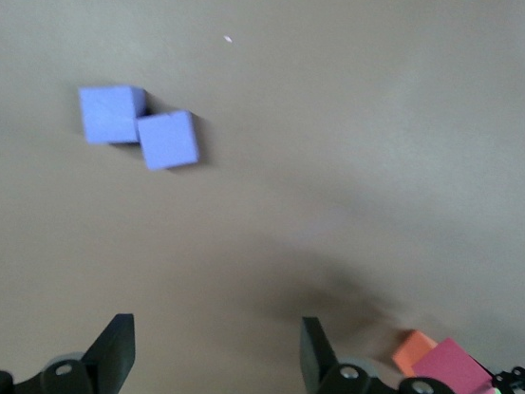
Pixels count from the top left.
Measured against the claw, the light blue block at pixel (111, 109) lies left.
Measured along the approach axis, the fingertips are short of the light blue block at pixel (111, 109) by 266 mm.
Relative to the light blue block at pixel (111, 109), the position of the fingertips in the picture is lower.
